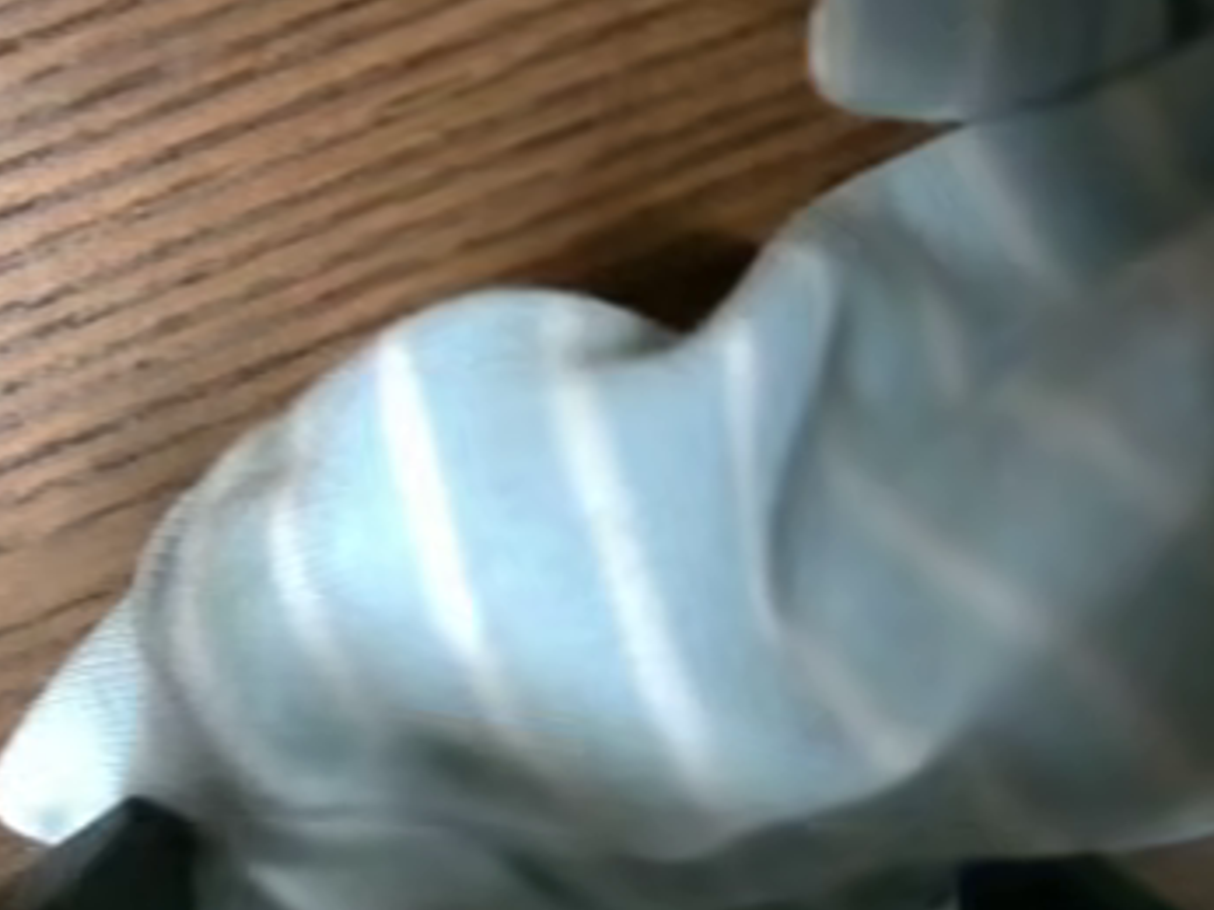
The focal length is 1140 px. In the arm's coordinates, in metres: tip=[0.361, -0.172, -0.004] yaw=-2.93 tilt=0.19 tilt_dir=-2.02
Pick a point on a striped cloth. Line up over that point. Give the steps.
Striped cloth: pixel (1093, 537)
Where the gripper would land: (575, 849)
Gap right in the picture ~ 0.035 m
Gap up in the picture ~ 0.030 m
Picture right, in the arm's axes = (cos(yaw), sin(yaw)) = (cos(-2.93), sin(-2.93)) = (-0.978, -0.210)
Picture up, in the arm's axes = (-sin(yaw), cos(yaw)) = (0.210, -0.978)
Move = gap right * picture right + gap up * picture up = 0.035 * (-0.978, -0.210) + 0.030 * (0.210, -0.978) = (-0.028, -0.037) m
Goal = tip + move = (0.361, -0.172) + (-0.028, -0.037) = (0.333, -0.209) m
Length of the move = sqrt((-0.028)**2 + (-0.037)**2) = 0.046 m
Already lined up (within 0.02 m)? 0.046 >= 0.02, so no
